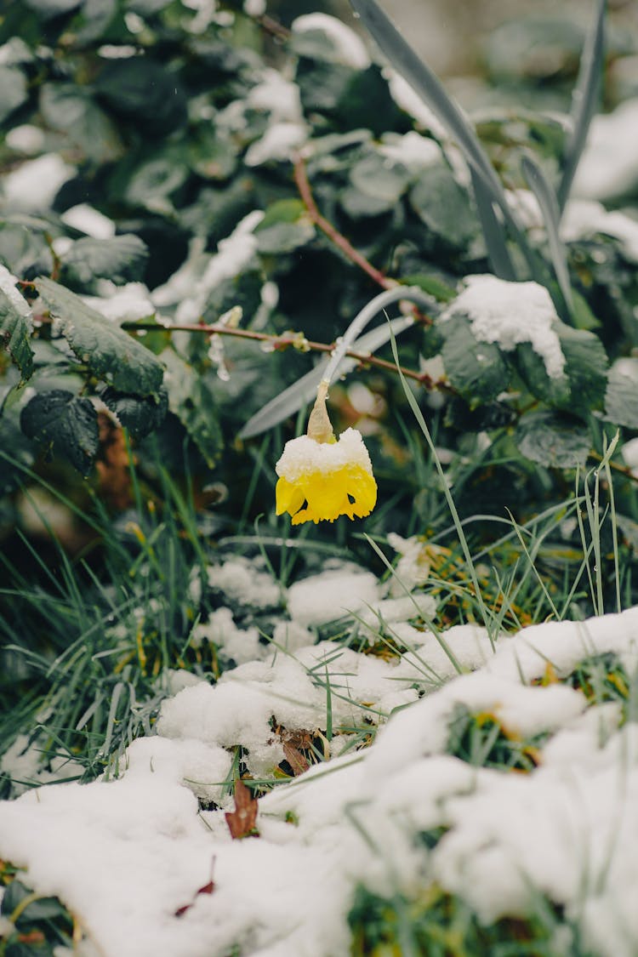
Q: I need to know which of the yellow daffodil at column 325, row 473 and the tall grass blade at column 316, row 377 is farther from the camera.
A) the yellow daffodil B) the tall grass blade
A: B)
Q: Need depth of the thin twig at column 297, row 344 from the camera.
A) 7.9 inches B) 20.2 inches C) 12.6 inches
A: B)
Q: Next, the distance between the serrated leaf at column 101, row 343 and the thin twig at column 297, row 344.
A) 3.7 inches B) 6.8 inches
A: A)
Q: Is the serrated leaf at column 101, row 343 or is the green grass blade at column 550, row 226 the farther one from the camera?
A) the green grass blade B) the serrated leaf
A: A)
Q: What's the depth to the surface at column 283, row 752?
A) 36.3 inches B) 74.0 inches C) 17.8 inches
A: C)
